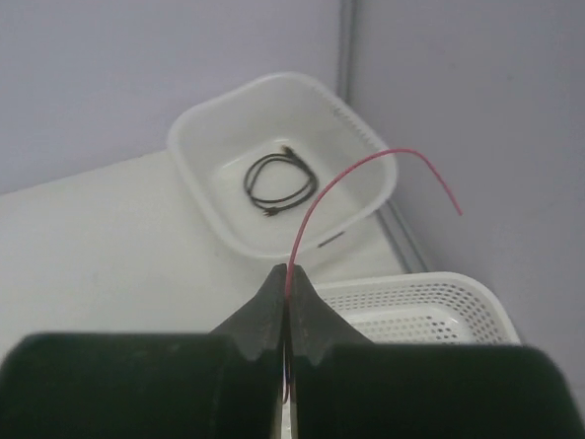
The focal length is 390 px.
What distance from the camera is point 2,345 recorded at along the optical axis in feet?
2.00

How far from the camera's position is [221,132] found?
0.73 metres

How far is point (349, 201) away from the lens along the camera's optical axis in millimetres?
709

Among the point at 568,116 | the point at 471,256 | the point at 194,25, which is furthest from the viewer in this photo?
the point at 194,25

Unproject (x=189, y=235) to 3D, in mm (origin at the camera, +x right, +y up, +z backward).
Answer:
(-188, -29, -702)

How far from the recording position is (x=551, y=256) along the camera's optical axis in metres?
0.41

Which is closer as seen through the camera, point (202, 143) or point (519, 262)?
point (519, 262)

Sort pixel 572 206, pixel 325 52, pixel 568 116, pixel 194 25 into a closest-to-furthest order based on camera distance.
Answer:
pixel 568 116 < pixel 572 206 < pixel 194 25 < pixel 325 52

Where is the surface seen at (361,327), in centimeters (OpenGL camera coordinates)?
(10.7, -16.6, -59.1)

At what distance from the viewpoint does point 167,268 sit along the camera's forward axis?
66.8cm

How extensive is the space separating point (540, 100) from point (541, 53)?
41 mm

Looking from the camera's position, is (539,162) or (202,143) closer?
(539,162)

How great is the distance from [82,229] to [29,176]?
0.18 metres

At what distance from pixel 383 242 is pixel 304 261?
15.7 cm

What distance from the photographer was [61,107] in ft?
2.21

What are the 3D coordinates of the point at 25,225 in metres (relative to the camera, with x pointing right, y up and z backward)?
(-0.521, -0.012, -0.736)

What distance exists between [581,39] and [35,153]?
0.84m

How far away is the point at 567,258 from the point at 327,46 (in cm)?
56.1

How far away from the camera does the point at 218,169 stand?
30.24 inches

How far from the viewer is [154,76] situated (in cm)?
68.5

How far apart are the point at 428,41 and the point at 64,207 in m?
0.71

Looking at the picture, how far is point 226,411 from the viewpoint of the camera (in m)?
0.04
